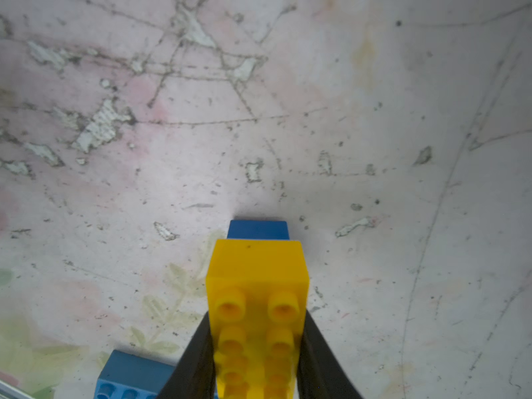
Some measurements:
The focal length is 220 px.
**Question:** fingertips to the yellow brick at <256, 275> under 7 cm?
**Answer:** Yes.

